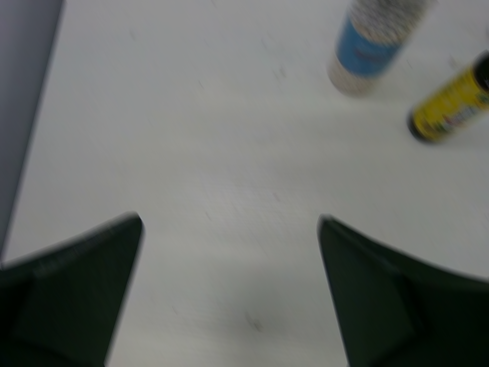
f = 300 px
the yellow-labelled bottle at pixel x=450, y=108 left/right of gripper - Right.
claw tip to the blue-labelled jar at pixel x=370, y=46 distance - 8.1 inches.
